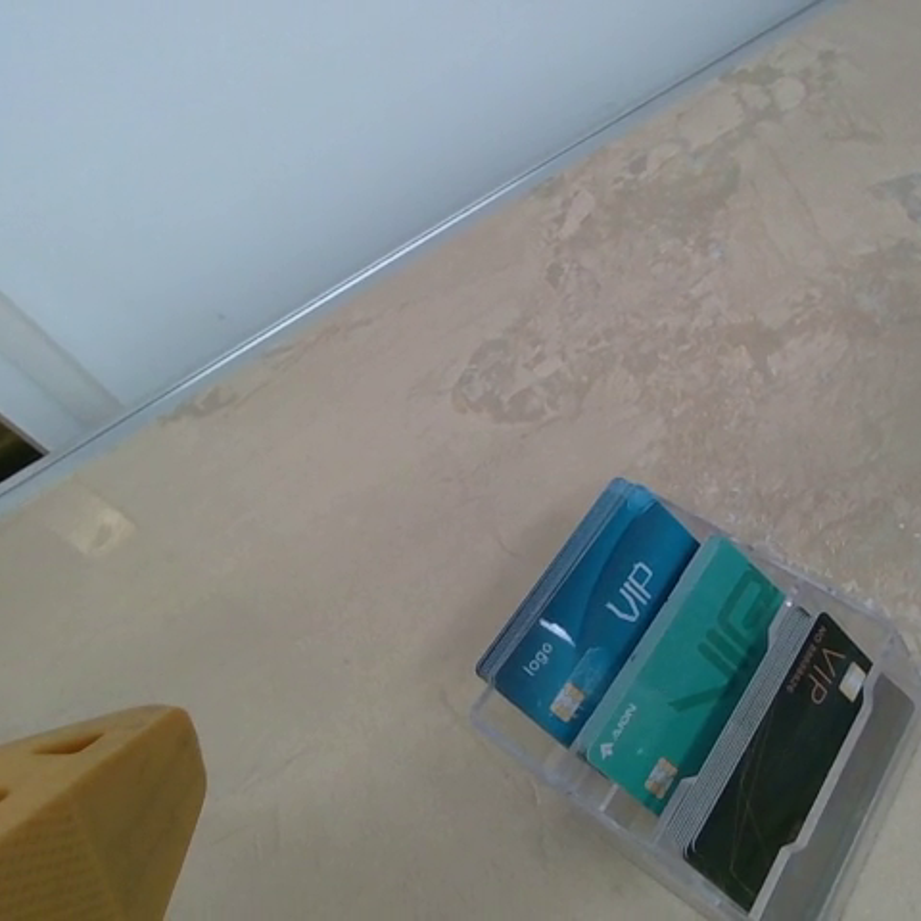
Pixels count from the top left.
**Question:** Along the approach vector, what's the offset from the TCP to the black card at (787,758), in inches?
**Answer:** About 3.8 inches.

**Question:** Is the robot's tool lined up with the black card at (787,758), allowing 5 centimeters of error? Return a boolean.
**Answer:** False

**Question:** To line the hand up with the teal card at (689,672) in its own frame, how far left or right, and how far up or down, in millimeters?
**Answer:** Right: 42 millimeters, down: 99 millimeters.

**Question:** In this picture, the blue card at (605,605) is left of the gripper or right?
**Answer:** Right.

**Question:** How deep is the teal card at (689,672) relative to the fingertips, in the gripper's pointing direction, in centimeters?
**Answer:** About 12.0 centimeters.

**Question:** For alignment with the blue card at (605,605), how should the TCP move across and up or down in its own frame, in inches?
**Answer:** Right: 0.6 inches, down: 3.4 inches.

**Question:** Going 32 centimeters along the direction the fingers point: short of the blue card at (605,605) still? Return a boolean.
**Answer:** False

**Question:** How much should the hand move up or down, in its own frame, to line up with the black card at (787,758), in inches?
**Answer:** Down: 4.4 inches.

